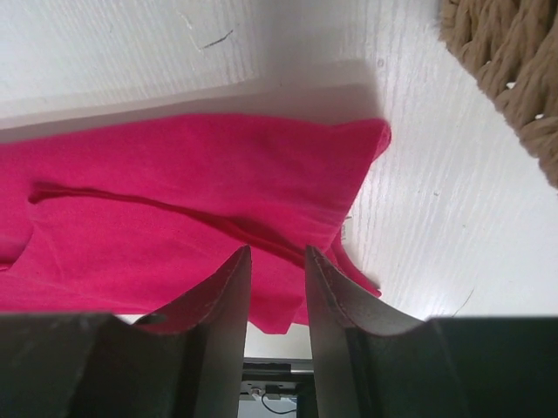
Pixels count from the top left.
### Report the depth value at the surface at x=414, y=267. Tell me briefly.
Relative to the camera, the surface at x=414, y=267 sits at a depth of 23.5 centimetres.

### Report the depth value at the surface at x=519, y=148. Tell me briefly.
Relative to the camera, the surface at x=519, y=148 sits at a depth of 15.5 centimetres.

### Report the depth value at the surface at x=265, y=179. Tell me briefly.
Relative to the camera, the surface at x=265, y=179 sits at a depth of 14.4 centimetres.

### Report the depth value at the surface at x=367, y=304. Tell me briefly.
Relative to the camera, the surface at x=367, y=304 sits at a depth of 8.4 centimetres.

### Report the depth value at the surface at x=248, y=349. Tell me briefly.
Relative to the camera, the surface at x=248, y=349 sits at a depth of 37.3 centimetres.

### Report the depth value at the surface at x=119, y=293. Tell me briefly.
Relative to the camera, the surface at x=119, y=293 sits at a depth of 22.6 centimetres.

